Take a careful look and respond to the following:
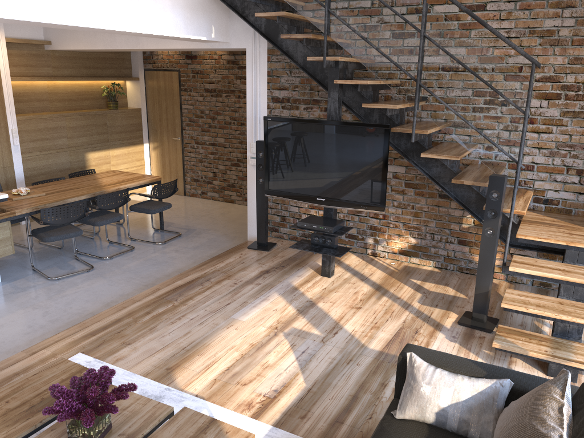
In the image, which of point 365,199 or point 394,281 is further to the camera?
point 394,281

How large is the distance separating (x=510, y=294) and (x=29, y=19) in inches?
158

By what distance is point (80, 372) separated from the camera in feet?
8.82

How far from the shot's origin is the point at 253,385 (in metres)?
3.20

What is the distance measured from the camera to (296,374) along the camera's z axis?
131 inches

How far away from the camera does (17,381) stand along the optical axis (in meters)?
2.60

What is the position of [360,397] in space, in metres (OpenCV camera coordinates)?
(0.42, 1.05, 3.10)

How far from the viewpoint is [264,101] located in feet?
18.7

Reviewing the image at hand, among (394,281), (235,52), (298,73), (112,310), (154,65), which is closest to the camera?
(112,310)

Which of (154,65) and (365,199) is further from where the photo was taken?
(154,65)

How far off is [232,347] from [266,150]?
6.32ft

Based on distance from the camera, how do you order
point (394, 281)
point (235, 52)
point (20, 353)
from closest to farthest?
1. point (20, 353)
2. point (394, 281)
3. point (235, 52)

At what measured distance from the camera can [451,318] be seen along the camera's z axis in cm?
414

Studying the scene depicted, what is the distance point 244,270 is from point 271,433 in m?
2.43

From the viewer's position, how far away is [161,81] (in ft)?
27.9

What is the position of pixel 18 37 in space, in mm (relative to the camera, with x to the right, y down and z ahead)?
(-3679, -2541, 6803)

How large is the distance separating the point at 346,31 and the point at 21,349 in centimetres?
359

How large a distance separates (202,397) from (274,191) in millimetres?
2243

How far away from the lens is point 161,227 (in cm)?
692

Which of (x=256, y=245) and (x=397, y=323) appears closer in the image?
(x=397, y=323)

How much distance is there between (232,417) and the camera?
2.89 meters

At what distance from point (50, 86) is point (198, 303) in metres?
5.04

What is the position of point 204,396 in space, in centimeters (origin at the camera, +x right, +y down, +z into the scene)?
(-53, 103, 308)
